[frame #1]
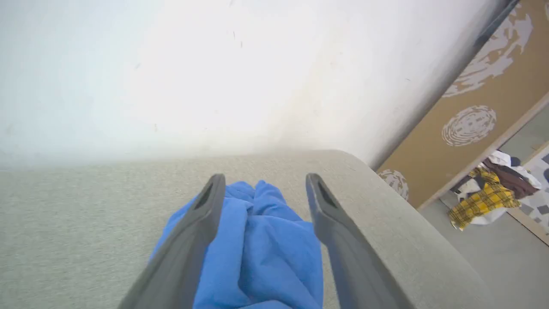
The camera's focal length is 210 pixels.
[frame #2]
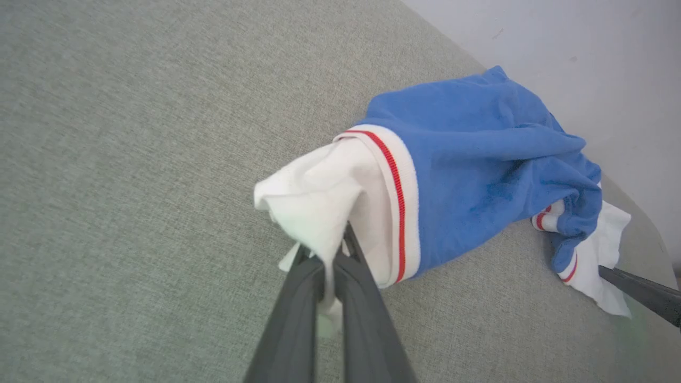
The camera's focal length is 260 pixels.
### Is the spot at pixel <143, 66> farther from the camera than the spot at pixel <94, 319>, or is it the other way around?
The spot at pixel <143, 66>

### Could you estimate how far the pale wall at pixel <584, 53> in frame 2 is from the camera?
40.0 cm

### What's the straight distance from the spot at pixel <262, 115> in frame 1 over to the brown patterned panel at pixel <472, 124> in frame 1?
70.9 cm

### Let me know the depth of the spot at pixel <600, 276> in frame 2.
25.7 cm

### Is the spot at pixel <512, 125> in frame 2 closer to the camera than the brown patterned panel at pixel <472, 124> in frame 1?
Yes

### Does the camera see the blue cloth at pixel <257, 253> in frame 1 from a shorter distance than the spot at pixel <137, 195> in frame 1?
Yes

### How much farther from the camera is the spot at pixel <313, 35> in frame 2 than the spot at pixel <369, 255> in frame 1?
14.2 cm

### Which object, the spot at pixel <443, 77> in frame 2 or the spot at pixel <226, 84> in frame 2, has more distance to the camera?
The spot at pixel <443, 77> in frame 2

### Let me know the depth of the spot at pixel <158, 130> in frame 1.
45.2 cm

